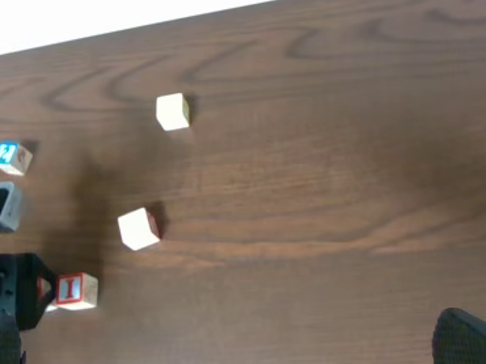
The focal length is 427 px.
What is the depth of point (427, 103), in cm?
44.9
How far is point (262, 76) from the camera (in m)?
0.51
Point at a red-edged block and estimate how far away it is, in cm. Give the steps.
Pixel: (78, 291)
Opposite edges: (57, 291), (97, 291)
Size in pixels = 97 - 57 = 40 px
Actual size ≈ 3.9 cm
Distance = focal length * actual size / size in pixels = 427 * 3.9 / 40 = 41.6 cm
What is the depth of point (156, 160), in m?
0.50
